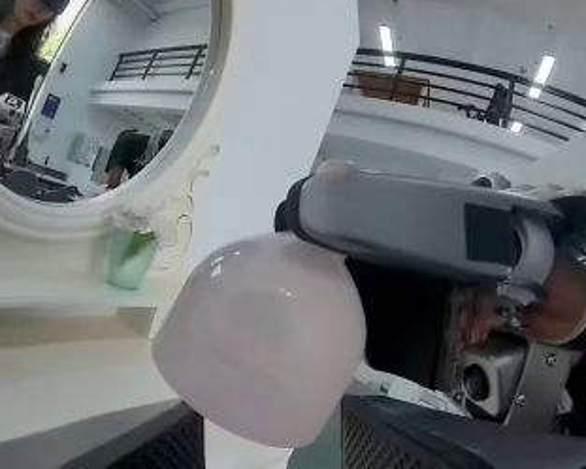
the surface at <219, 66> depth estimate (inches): 21.4
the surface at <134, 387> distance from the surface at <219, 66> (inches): 24.8
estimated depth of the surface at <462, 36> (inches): 149.1
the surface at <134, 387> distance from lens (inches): 15.0
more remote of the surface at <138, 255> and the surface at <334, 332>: surface at <138, 255>
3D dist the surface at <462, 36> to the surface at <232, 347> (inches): 223.5
